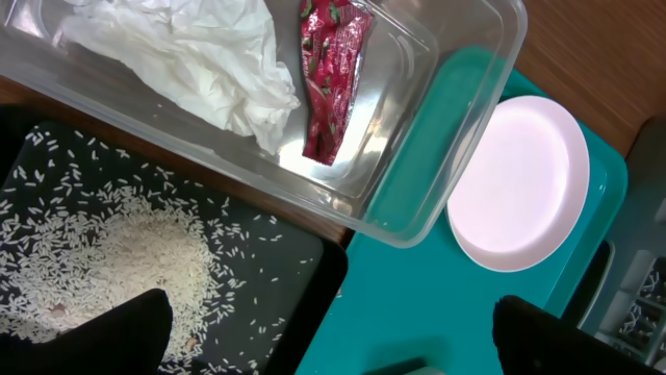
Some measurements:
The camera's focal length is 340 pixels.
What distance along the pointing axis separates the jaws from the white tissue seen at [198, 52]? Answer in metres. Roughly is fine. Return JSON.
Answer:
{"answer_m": 0.18}
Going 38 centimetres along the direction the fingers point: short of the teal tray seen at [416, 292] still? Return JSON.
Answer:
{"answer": false}
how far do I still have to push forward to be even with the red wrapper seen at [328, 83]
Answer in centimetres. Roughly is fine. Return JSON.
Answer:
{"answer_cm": 20}
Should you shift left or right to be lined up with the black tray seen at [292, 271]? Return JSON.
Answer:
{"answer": "left"}
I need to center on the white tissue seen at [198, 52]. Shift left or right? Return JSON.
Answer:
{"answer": "left"}
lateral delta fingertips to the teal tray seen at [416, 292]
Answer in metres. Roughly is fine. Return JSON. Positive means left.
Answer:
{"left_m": -0.09}
